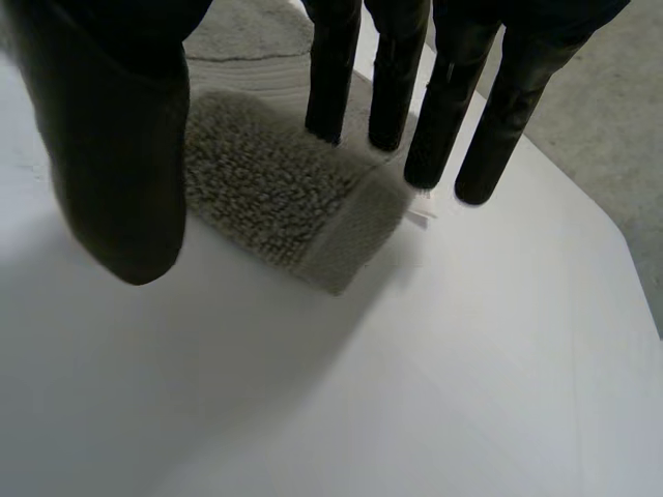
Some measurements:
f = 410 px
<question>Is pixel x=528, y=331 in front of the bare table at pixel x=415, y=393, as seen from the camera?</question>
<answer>nope</answer>
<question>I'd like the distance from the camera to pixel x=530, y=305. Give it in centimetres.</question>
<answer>24.6 cm</answer>
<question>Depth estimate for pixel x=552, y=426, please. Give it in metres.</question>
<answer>0.189 m</answer>
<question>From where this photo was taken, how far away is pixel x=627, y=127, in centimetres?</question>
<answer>54.0 cm</answer>
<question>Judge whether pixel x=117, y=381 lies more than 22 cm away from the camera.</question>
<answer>nope</answer>
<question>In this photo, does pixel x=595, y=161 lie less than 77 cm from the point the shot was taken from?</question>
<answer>yep</answer>
